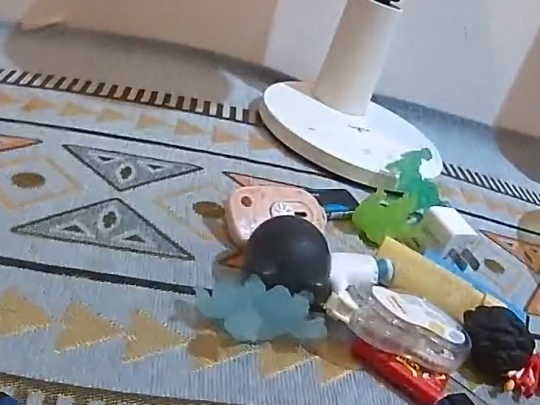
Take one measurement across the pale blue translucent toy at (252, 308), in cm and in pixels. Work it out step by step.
Real span ~ 4.4 cm
Edges: (198, 310), (310, 306)
Span in the image = sqrt((310 - 198)**2 + (310 - 306)**2) = 112 px
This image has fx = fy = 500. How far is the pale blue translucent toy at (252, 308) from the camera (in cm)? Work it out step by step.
Distance from the camera = focal length * real span / span in the image = 500 * 4.4 / 112 = 19.6 cm
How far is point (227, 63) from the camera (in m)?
0.45
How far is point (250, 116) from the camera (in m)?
0.38
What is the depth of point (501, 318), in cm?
21.3
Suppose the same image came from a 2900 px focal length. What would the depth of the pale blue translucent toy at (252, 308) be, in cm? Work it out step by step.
Distance from the camera = focal length * real span / span in the image = 2900 * 4.4 / 112 = 113.9 cm
